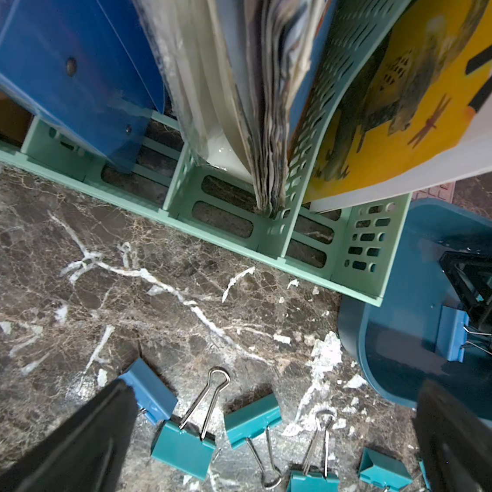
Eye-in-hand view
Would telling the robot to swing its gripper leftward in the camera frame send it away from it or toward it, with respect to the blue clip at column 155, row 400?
Toward it
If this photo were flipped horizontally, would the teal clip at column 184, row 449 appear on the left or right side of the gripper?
Right
